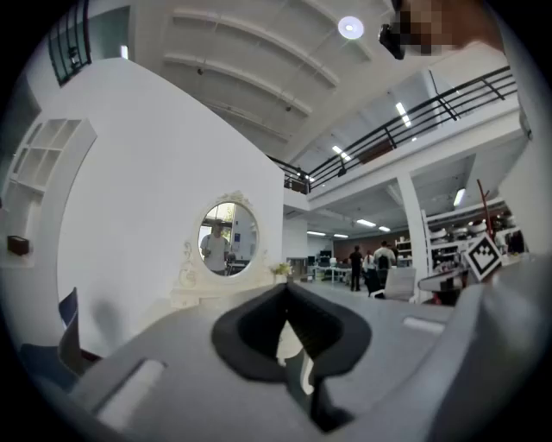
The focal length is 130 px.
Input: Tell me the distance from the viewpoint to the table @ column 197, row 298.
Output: 0.639 metres
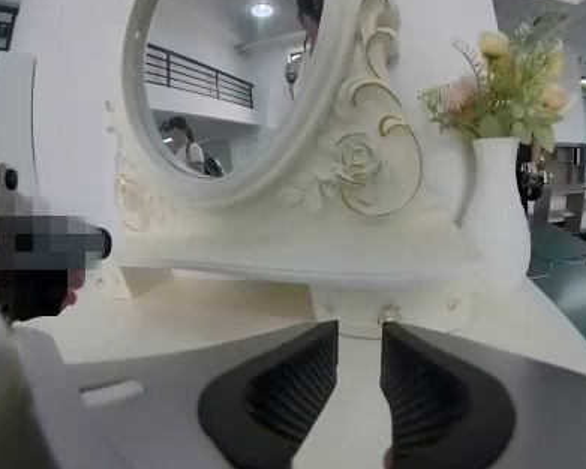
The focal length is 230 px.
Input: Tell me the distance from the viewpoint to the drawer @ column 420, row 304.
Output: 0.196 metres
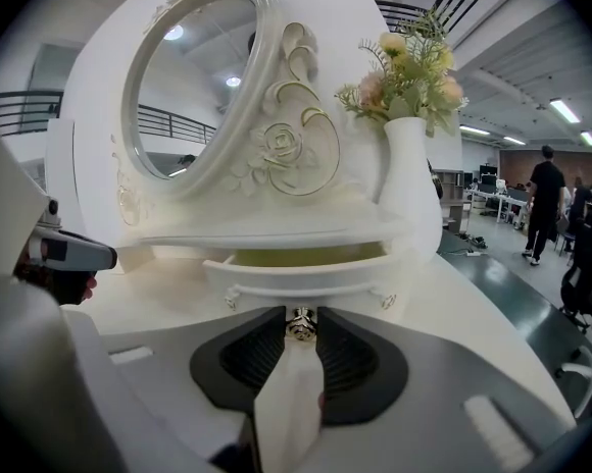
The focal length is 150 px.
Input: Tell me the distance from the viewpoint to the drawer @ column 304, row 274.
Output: 0.102 metres
